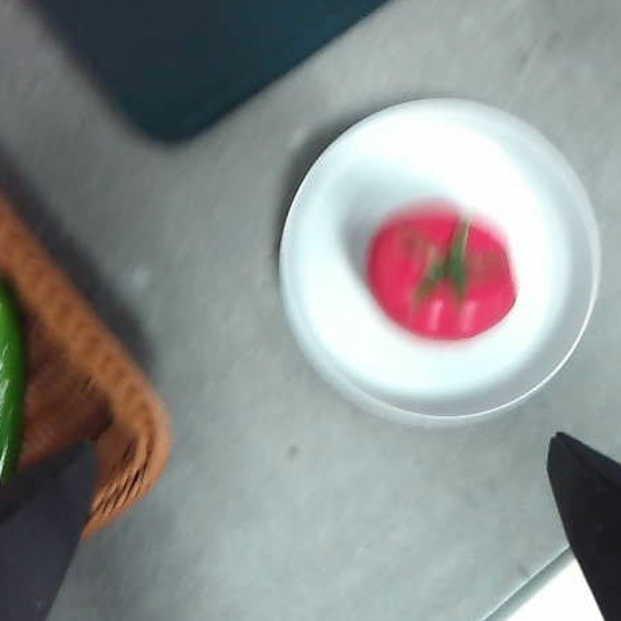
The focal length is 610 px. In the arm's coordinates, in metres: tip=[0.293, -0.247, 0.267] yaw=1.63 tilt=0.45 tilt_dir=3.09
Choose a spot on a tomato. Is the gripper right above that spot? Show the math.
Tomato: pixel (439, 271)
Spot straight below the gripper: (305, 392)
Offset right in the image ≈ 0.069 m
Offset up in the image ≈ 0.065 m
Image right, in the arm's axes = (cos(yaw), sin(yaw)) = (cos(1.63), sin(1.63)) = (-0.059, 0.998)
Image up, in the arm's axes = (-sin(yaw), cos(yaw)) = (-0.998, -0.059)
Move = offset right × image right + offset up × image up = 0.069 × (-0.059, 0.998) + 0.065 × (-0.998, -0.059) = (-0.069, 0.065) m
Goal = tip + move = (0.293, -0.247) + (-0.069, 0.065) = (0.224, -0.182) m
Distance to move = √((-0.069)² + 0.065²) = 0.095 m
Lined up (within 0.02 m)? 0.095 ≥ 0.02, so no
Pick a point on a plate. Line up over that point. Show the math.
Plate: pixel (329, 321)
Spot straight below the gripper: (305, 392)
Offset right in the image ≈ 0.014 m
Offset up in the image ≈ 0.043 m
Image right, in the arm's axes = (cos(yaw), sin(yaw)) = (cos(1.63), sin(1.63)) = (-0.059, 0.998)
Image up, in the arm's axes = (-sin(yaw), cos(yaw)) = (-0.998, -0.059)
Move = offset right × image right + offset up × image up = 0.014 × (-0.059, 0.998) + 0.043 × (-0.998, -0.059) = (-0.044, 0.011) m
Goal = tip + move = (0.293, -0.247) + (-0.044, 0.011) = (0.249, -0.236) m
Distance to move = √((-0.044)² + 0.011²) = 0.045 m
Lined up before the move (within 0.02 m)? 0.045 ≥ 0.02, so no
